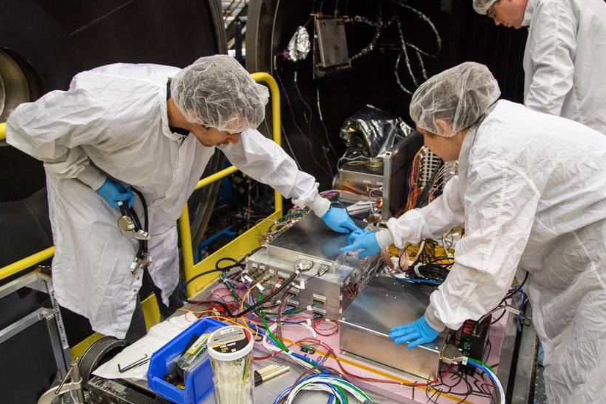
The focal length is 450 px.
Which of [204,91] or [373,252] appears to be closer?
[204,91]

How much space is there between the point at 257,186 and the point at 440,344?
1794 mm

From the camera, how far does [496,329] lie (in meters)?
1.29

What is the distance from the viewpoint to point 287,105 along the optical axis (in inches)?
88.6

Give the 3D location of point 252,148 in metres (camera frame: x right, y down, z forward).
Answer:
(-0.16, -0.17, 1.43)

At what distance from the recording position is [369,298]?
1.25m

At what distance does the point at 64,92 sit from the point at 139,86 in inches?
6.8

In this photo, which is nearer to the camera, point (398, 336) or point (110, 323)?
point (398, 336)

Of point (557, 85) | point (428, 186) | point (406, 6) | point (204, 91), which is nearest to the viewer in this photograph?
point (204, 91)

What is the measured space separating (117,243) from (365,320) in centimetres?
73

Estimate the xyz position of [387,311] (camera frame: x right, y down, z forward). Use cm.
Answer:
(22, 29, 119)

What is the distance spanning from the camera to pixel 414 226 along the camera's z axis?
135cm

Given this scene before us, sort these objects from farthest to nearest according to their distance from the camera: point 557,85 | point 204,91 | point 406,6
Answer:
point 406,6 > point 557,85 > point 204,91

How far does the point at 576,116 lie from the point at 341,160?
1.09m

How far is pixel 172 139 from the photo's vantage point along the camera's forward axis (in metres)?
1.22

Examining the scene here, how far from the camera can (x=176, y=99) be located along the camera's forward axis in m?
1.11

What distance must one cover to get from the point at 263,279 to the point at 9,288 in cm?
66

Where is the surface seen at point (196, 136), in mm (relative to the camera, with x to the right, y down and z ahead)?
(-276, -173, 1193)

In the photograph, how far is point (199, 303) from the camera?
4.78 ft

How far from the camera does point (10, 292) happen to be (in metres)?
1.21

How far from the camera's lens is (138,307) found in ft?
4.82

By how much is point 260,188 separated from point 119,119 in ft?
5.53

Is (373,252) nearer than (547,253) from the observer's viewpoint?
No
